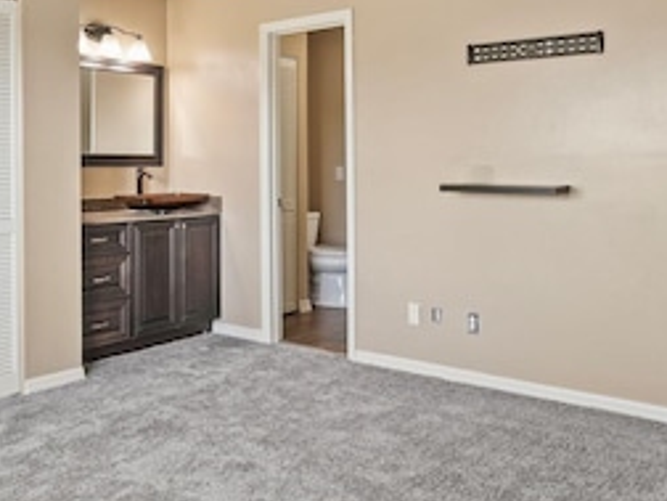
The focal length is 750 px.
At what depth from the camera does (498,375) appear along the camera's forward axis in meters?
4.22

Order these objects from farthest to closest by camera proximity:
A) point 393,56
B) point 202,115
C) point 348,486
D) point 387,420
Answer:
point 202,115
point 393,56
point 387,420
point 348,486

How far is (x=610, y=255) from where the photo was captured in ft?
12.3

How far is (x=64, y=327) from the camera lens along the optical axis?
4303 millimetres

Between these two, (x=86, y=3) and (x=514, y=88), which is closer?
(x=514, y=88)

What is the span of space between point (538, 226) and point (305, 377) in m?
1.56

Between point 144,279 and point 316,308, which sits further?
point 316,308

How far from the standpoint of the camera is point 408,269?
14.8 ft

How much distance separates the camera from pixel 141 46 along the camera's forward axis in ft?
17.5

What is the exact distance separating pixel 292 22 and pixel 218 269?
1.87 m

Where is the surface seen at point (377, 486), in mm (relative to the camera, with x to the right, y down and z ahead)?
(158, 867, 2941)

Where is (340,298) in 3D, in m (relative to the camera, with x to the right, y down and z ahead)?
(0.05, 0.37, 6.37)

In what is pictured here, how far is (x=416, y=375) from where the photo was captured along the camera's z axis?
14.7 feet

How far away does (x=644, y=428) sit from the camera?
11.8 feet

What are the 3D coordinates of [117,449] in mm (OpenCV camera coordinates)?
(-931, 832, 3296)

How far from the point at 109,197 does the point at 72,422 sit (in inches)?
80.8

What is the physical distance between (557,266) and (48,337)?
280 centimetres

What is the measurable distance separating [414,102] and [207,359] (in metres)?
2.06

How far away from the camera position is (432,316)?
4.44 meters

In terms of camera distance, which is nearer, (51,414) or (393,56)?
(51,414)

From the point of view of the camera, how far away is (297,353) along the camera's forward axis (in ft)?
16.2

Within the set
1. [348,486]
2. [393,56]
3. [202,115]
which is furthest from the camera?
[202,115]

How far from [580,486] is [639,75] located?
1.92 m
